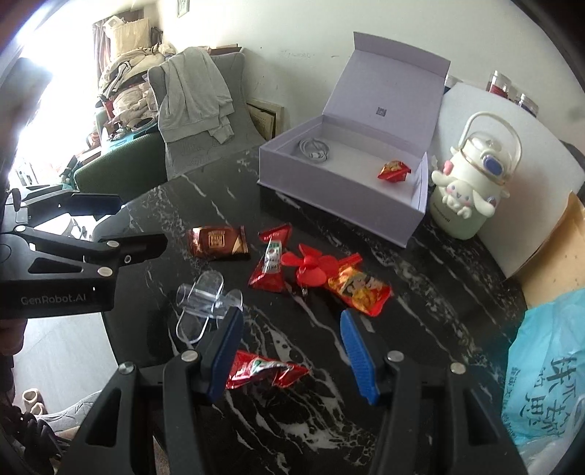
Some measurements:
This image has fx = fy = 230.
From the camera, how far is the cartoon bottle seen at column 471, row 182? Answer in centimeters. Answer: ~20.7 centimeters.
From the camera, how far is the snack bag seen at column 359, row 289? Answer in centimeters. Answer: ~19.6 centimeters.
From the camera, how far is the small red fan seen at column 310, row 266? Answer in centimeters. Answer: ~20.0 centimeters.
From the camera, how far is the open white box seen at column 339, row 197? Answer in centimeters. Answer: ~26.5 centimeters.
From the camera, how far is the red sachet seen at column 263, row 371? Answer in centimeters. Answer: ~14.7 centimeters.
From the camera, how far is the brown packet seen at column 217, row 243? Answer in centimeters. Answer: ~23.3 centimeters.
